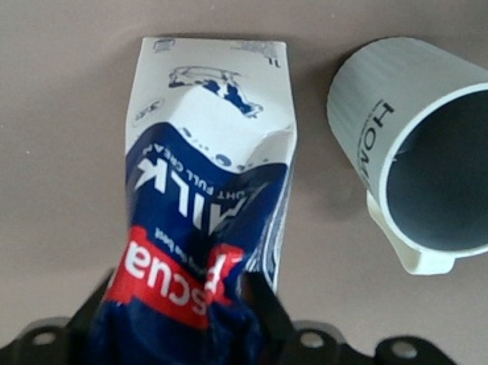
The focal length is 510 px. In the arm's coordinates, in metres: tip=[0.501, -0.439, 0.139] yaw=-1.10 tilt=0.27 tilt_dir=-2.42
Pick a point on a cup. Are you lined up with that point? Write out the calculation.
Cup: at (449, 154)
Going straight down, the gripper lands at: (183, 145)
Offset right in the picture ~ 0.143 m
Offset up in the picture ~ 0.003 m
Picture right, in the arm's axes = (cos(yaw), sin(yaw)) = (cos(-1.10), sin(-1.10)) = (0.454, -0.891)
Picture up, in the arm's axes = (-sin(yaw), cos(yaw)) = (0.891, 0.454)
Move = offset right * picture right + offset up * picture up = 0.143 * (0.454, -0.891) + 0.003 * (0.891, 0.454) = (0.068, -0.126) m
Goal = tip + move = (0.501, -0.439) + (0.068, -0.126) = (0.569, -0.565) m
Distance to move = sqrt(0.068**2 + (-0.126)**2) = 0.143 m
Lined up (within 0.02 m)? 0.143 >= 0.02, so no
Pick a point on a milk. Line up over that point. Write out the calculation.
Milk: at (205, 196)
Going straight down, the gripper lands at: (183, 145)
Offset right in the picture ~ 0.008 m
Offset up in the picture ~ 0.040 m (measured parallel to the ground, though from here the point appears below the landing spot)
Picture right, in the arm's axes = (cos(yaw), sin(yaw)) = (cos(-1.10), sin(-1.10)) = (0.454, -0.891)
Picture up, in the arm's axes = (-sin(yaw), cos(yaw)) = (0.891, 0.454)
Move = offset right * picture right + offset up * picture up = 0.008 * (0.454, -0.891) + 0.040 * (0.891, 0.454) = (0.039, 0.011) m
Goal = tip + move = (0.501, -0.439) + (0.039, 0.011) = (0.540, -0.428) m
Distance to move = sqrt(0.039**2 + 0.011**2) = 0.041 m
Already lined up (within 0.02 m)? 0.041 >= 0.02, so no
